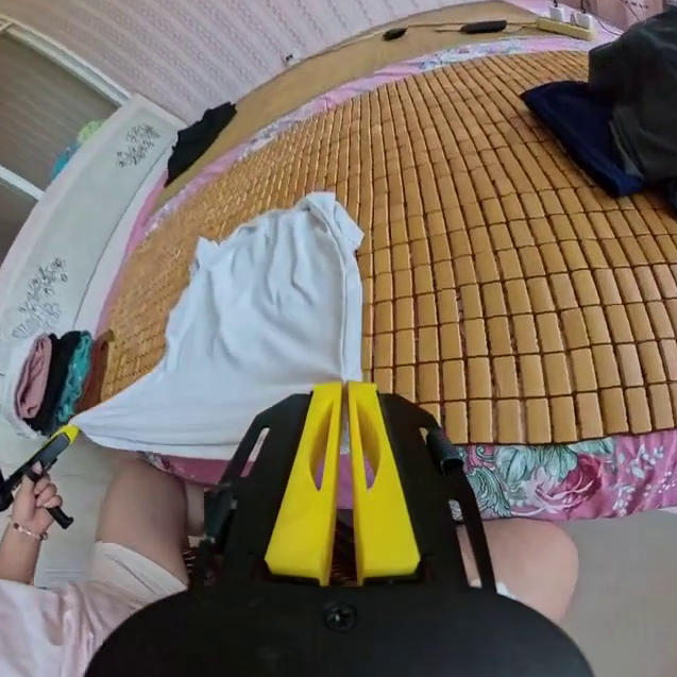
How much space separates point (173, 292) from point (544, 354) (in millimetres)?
734

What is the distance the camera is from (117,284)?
108.0 centimetres

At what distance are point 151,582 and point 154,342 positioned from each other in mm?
500

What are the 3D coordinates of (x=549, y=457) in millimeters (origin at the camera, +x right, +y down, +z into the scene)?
(180, 94, 201)

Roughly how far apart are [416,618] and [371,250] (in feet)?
1.258

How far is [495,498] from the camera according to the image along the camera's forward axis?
0.728 feet

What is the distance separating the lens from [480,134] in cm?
37.4

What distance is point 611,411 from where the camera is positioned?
184 millimetres

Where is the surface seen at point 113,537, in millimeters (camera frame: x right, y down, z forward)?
(-392, 320, 347)

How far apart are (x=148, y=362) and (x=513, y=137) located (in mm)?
810

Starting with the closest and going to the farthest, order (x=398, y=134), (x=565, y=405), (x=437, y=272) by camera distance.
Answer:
(x=565, y=405) < (x=437, y=272) < (x=398, y=134)

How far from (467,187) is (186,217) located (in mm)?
843

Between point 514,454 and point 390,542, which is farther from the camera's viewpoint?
point 514,454

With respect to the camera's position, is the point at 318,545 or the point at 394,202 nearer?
the point at 318,545

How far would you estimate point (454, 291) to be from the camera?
0.988ft

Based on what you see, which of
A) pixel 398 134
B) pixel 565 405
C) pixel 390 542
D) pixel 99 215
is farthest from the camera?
pixel 99 215

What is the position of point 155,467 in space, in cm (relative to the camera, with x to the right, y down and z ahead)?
(-40.3, 26.6, 54.0)

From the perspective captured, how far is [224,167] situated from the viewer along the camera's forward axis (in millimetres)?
873

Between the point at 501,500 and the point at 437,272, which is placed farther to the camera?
the point at 437,272

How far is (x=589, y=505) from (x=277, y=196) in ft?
2.237

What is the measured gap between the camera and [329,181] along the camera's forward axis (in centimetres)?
50.2

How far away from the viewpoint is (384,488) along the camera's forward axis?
0.069m

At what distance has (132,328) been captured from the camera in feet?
2.474
